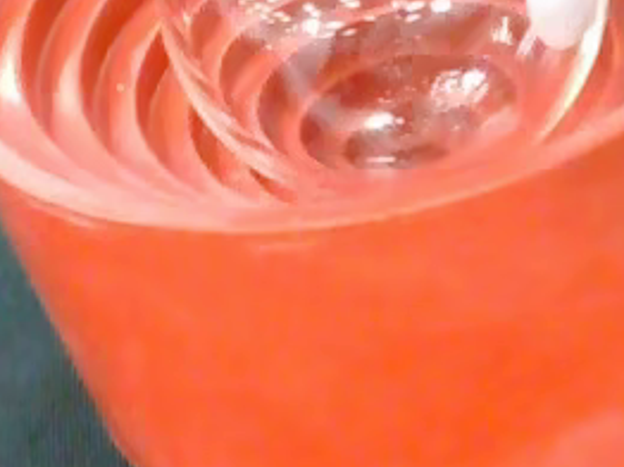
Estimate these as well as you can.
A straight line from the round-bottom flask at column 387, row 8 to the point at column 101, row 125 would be 3.3 centimeters long.
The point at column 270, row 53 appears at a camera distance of 15.1 centimeters.
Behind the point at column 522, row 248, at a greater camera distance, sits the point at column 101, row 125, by 3.4 centimeters.
